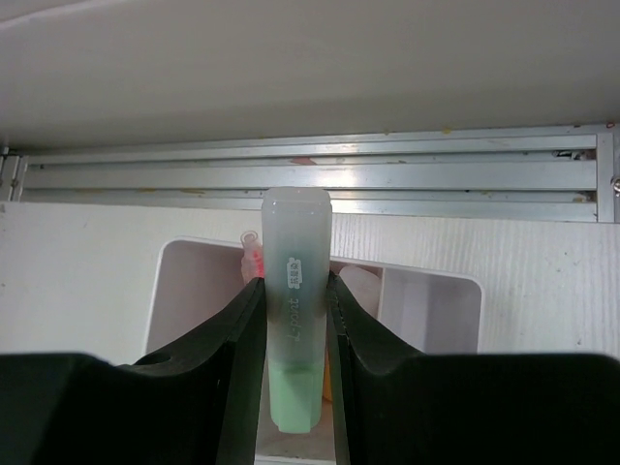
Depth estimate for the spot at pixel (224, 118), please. Roughly 33.4cm
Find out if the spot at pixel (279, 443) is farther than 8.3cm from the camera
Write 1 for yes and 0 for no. 1
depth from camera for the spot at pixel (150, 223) Roughly 35.7cm
